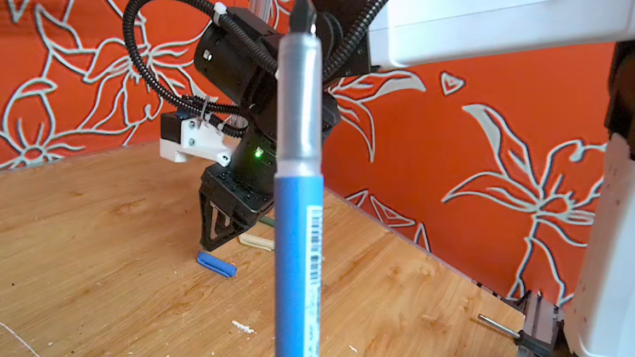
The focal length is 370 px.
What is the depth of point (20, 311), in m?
0.382
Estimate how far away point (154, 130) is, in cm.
76.2
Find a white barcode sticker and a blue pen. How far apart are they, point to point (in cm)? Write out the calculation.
White barcode sticker: pixel (314, 211), depth ≈ 8.1 cm
Blue pen: pixel (296, 182), depth ≈ 7.9 cm
Difference in the image plane ≈ 0.7 cm
Depth difference = 8.1 − 7.9 = 0.2 cm
Distance = √(difference in the image plane² + depth difference²) = √(0.7² + 0.2²) = 0.7 cm
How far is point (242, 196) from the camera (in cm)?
37.1
